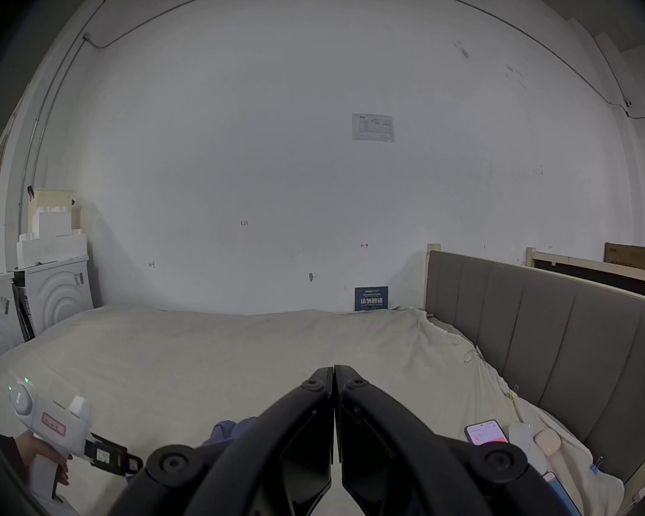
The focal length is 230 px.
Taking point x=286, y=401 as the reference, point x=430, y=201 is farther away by 103.8cm.
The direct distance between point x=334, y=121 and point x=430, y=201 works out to 66.3cm.
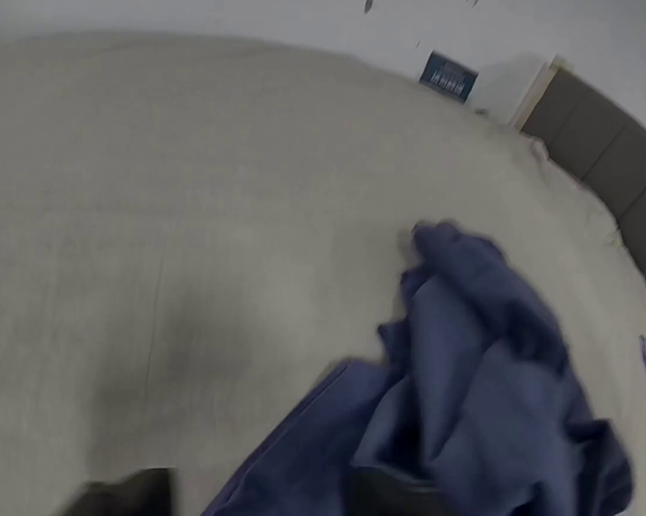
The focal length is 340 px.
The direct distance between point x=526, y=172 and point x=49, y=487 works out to 79.6cm.
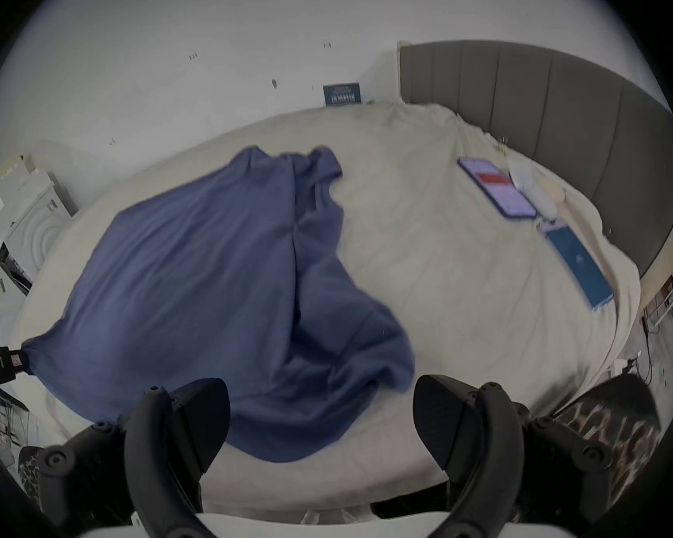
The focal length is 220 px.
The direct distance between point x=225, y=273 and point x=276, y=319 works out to 9.4cm.
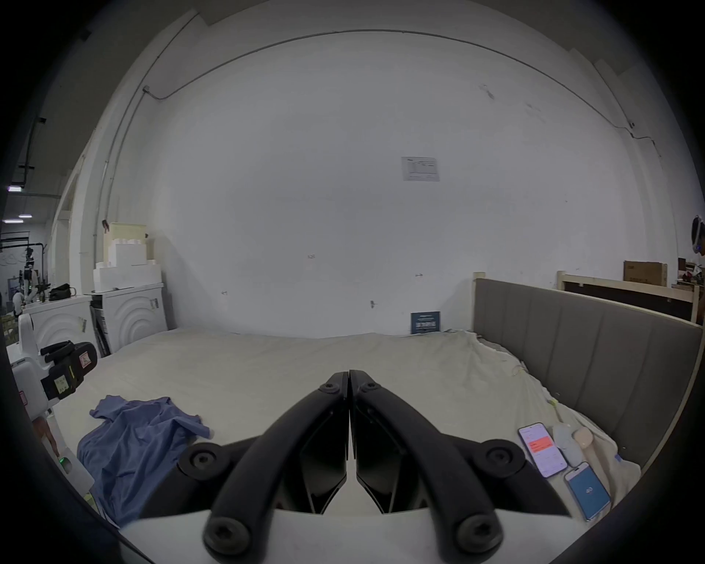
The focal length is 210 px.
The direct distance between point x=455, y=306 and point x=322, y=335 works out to 81.4cm.
